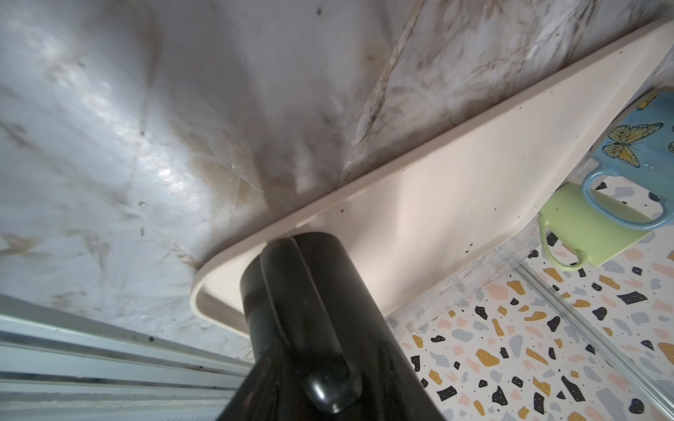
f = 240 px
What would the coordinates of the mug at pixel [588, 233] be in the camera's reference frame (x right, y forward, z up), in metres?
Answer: (0.356, 0.329, -0.015)
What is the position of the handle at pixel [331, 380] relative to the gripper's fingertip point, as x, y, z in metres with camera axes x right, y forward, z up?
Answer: (0.000, -0.018, 0.003)
